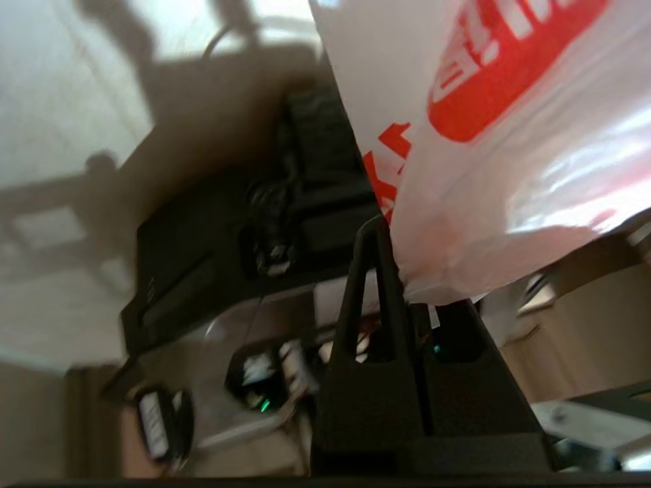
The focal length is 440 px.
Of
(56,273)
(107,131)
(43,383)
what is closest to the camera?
(107,131)

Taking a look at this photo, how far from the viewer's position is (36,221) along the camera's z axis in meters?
0.572

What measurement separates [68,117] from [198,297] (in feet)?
0.814

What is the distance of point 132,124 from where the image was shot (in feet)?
1.586

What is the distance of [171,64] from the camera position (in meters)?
0.435

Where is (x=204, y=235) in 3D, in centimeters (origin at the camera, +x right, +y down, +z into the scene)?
(-10.7, -0.7, 39.7)

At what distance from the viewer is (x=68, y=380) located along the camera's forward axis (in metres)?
0.938

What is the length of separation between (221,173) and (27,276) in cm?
34.1

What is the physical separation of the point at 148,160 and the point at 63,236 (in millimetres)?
184

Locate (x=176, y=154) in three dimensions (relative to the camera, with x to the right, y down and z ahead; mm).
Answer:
(-175, -106, 532)

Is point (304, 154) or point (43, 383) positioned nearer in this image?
point (304, 154)

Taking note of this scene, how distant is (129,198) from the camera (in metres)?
0.577

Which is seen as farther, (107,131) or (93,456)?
(93,456)

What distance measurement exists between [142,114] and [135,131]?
1.07 inches

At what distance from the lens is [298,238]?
353mm

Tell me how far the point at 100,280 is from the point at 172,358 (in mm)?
387

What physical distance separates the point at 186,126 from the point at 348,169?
203mm

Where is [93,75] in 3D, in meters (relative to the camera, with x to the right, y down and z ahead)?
(-0.218, -0.158, 0.427)

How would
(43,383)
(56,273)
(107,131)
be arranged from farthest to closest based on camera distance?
(43,383) > (56,273) > (107,131)

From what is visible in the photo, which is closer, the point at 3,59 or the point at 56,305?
the point at 3,59

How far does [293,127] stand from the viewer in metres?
0.427

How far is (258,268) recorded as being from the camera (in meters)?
0.352

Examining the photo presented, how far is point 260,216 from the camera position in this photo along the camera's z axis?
1.090ft
